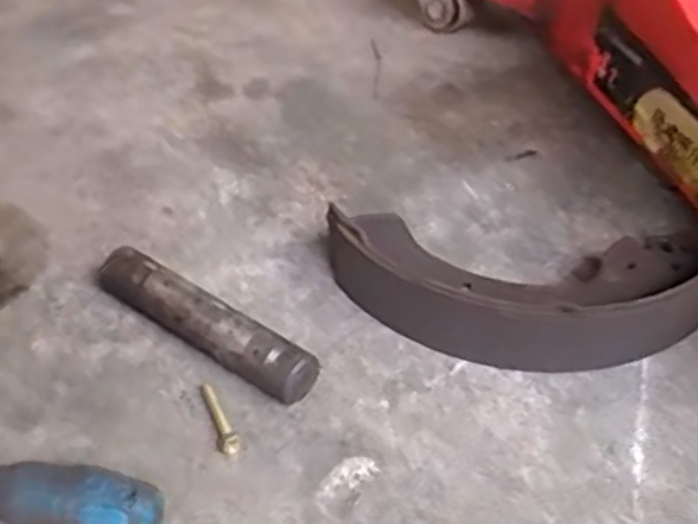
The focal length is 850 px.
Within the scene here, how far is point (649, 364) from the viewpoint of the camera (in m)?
0.41

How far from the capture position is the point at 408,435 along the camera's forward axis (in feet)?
1.24

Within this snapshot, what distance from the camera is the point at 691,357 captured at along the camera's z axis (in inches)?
16.43

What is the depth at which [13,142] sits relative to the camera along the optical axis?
1.787 feet

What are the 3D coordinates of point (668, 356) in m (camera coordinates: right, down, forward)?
(0.156, 0.046, 0.413)

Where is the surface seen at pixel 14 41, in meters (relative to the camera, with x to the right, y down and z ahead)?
(-0.247, -0.163, 0.626)

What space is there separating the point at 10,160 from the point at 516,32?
37.3 centimetres

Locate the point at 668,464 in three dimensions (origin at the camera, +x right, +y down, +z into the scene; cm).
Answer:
(14.0, 8.9, 36.9)

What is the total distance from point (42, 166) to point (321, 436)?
0.27m

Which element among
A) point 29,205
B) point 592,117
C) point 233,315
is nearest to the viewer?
point 233,315

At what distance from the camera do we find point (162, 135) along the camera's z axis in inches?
21.77

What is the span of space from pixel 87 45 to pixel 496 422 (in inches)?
17.00

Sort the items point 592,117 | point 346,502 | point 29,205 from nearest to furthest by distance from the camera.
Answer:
point 346,502
point 29,205
point 592,117

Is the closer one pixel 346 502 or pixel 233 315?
pixel 346 502

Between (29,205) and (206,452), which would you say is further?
(29,205)

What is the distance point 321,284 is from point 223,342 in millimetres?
73

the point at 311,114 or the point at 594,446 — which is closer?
the point at 594,446

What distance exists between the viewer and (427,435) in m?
0.38

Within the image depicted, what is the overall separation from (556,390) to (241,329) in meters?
0.15

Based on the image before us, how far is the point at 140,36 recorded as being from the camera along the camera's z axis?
2.156ft

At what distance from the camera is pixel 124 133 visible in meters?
0.55

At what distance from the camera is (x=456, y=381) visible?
40.2cm

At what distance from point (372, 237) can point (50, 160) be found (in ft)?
0.76
